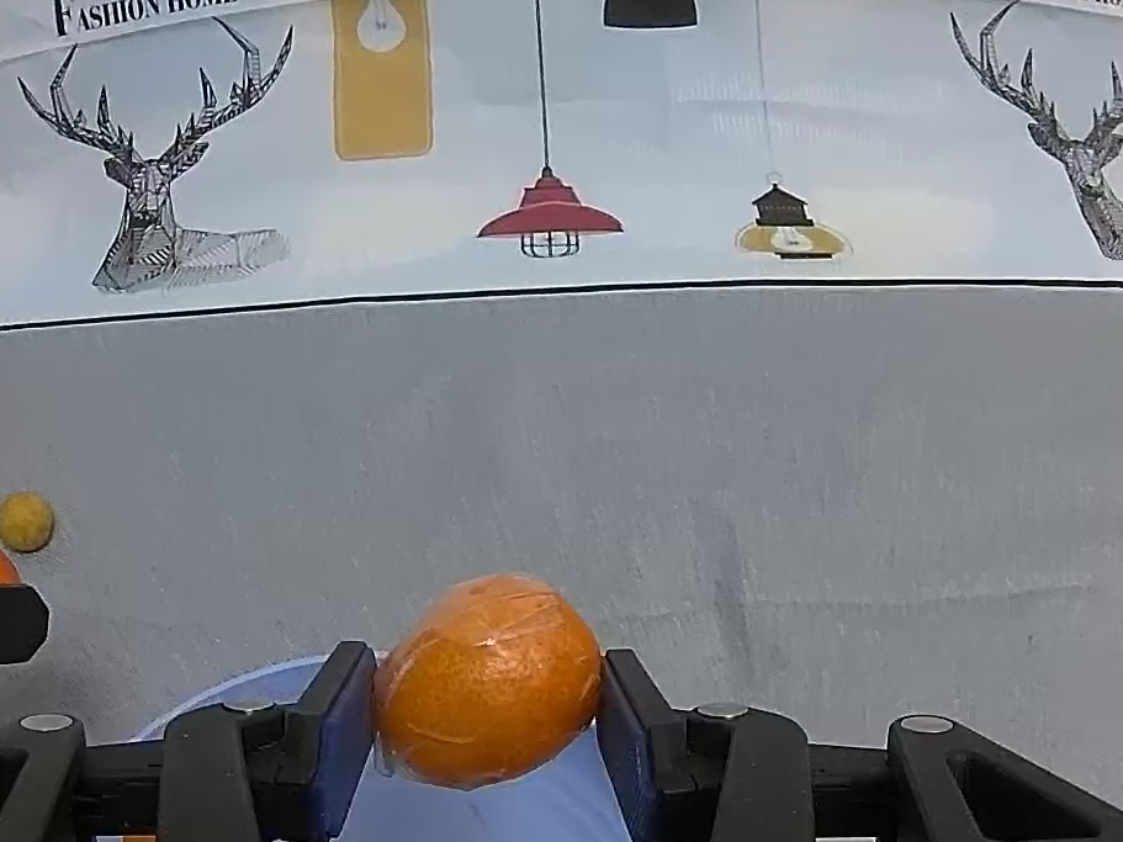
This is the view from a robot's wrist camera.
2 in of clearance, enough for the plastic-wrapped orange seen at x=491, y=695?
Yes
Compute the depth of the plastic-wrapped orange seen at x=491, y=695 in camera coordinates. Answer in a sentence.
I'd estimate 5.0 in.
